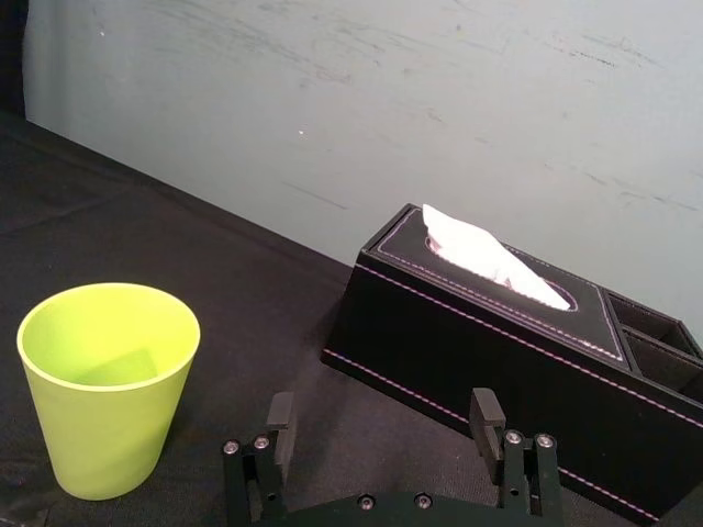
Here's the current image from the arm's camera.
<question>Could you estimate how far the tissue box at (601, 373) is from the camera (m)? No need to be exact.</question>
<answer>0.24</answer>
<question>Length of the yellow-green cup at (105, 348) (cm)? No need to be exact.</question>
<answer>9</answer>
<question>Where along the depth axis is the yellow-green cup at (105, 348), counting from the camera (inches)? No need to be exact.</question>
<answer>8</answer>
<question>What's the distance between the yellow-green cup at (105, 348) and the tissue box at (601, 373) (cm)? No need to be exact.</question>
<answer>26</answer>
